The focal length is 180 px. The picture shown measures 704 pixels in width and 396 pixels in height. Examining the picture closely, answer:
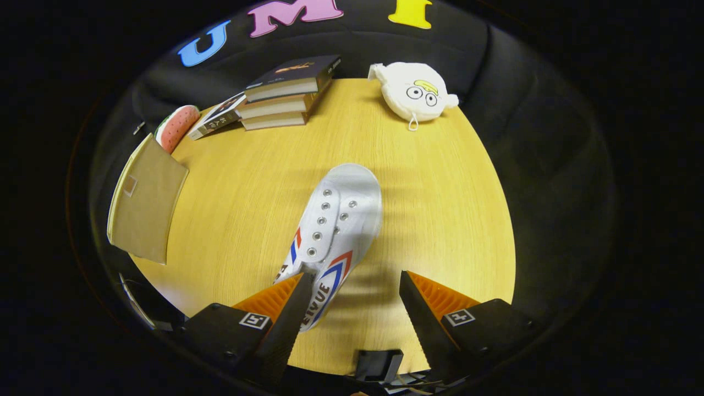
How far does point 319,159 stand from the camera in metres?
0.289

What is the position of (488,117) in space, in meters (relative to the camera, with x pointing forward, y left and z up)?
(0.539, -0.580, 0.442)

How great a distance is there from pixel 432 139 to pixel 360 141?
0.458ft

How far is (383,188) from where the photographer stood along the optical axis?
25.9 centimetres

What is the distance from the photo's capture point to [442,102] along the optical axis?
278mm

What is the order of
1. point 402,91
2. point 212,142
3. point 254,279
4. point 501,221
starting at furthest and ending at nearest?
1. point 212,142
2. point 402,91
3. point 501,221
4. point 254,279

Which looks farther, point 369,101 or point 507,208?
point 369,101

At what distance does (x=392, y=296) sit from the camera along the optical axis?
0.188 meters

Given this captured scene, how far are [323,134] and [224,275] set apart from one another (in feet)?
1.101

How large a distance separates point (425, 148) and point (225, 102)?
2.071 feet

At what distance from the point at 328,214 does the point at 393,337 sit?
0.632 ft

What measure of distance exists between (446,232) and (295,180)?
24.3cm

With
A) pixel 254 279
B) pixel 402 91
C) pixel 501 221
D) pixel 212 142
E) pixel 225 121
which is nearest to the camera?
pixel 254 279

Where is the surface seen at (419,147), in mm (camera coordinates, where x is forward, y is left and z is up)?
(297, -113, 120)

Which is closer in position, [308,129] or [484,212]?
[484,212]

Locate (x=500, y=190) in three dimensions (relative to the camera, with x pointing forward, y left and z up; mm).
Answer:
(253, -263, 32)

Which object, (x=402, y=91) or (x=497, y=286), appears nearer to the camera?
(x=497, y=286)

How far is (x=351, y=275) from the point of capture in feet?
0.665

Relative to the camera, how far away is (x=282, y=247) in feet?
0.718

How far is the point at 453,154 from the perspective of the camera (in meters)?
0.288

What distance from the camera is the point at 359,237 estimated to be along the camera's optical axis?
185 mm

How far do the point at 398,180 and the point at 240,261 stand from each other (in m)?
0.274

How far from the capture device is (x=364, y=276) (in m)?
0.202
